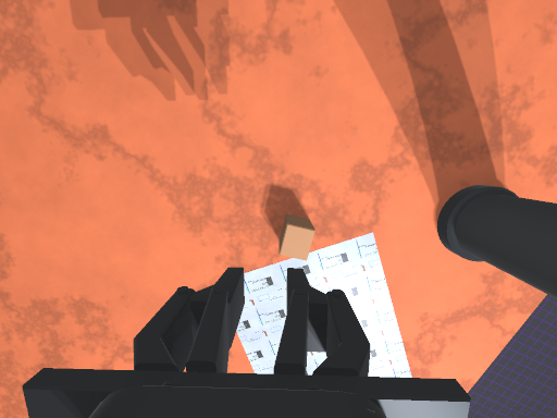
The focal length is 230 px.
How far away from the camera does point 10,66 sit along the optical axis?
0.820 ft

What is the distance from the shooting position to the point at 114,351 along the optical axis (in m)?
0.325

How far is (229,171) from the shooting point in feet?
0.896

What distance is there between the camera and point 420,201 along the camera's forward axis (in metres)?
0.281

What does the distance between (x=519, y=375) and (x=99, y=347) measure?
1.941 metres

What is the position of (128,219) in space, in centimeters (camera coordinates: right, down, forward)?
(-18.2, 1.3, 28.5)

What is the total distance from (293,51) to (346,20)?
0.203 ft

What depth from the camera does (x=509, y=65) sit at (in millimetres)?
250

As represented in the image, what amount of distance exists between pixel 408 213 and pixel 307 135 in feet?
0.508

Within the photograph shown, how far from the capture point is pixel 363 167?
0.893 ft

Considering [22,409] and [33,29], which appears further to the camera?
[22,409]

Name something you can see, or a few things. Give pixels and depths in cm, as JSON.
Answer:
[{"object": "block", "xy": [296, 237], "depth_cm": 24.2}]

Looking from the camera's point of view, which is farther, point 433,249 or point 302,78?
point 433,249

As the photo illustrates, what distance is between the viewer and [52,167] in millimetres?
272

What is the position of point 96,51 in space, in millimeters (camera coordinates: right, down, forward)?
(-192, -166, 247)

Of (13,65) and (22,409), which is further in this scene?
(22,409)

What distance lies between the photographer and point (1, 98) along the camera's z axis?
0.841 feet

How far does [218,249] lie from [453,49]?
0.343 metres
